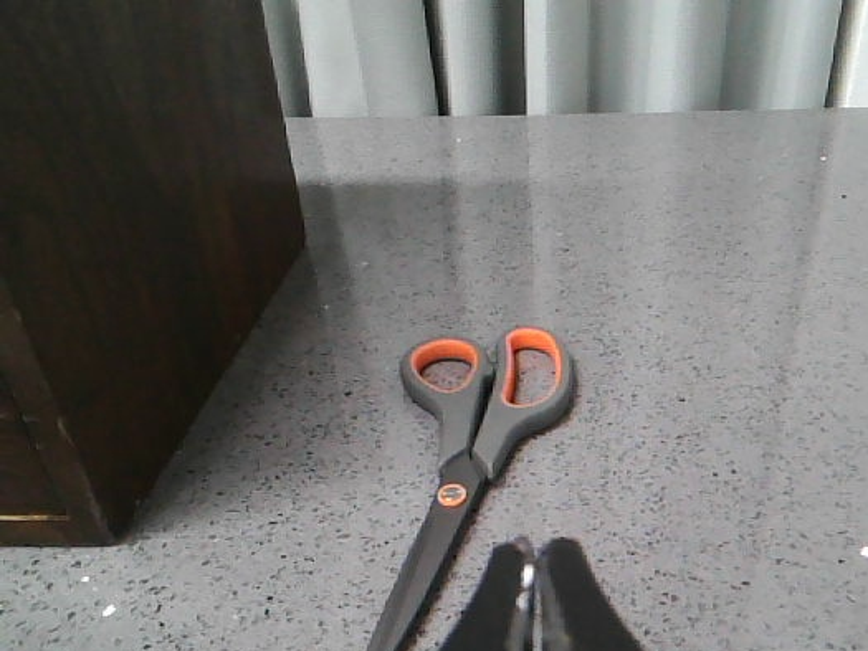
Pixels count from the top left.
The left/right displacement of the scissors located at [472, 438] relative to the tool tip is 0.9 inches left.
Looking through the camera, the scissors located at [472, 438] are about 12.8 inches away.
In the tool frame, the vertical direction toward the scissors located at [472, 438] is down.
